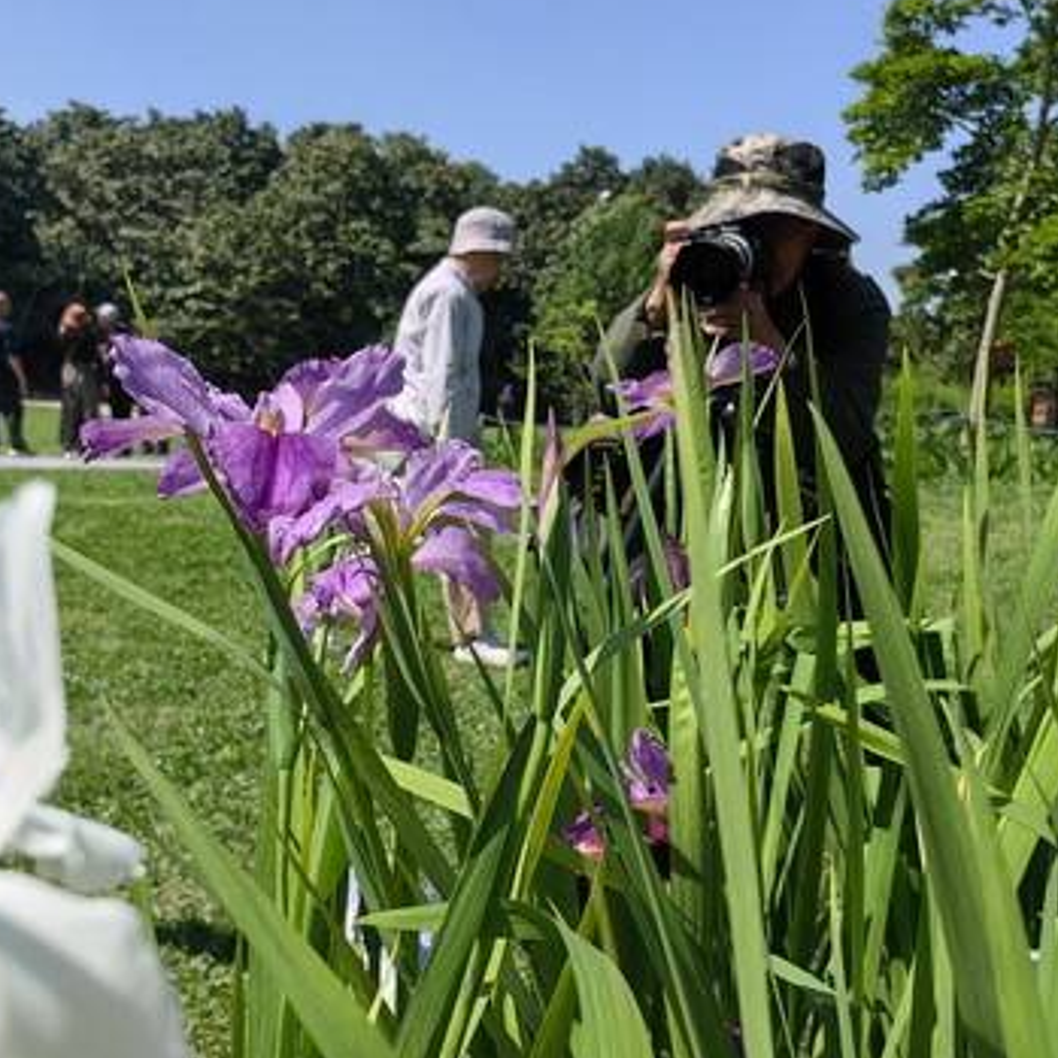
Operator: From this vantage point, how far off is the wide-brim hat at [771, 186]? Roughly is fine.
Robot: about 480 cm
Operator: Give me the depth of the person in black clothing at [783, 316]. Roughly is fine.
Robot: about 506 cm
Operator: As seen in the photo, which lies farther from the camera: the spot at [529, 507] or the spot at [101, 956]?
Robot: the spot at [529, 507]
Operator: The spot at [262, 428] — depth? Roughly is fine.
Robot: about 334 cm
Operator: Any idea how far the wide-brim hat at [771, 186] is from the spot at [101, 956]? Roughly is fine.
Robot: about 288 cm
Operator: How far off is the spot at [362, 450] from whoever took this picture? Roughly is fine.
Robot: about 341 cm
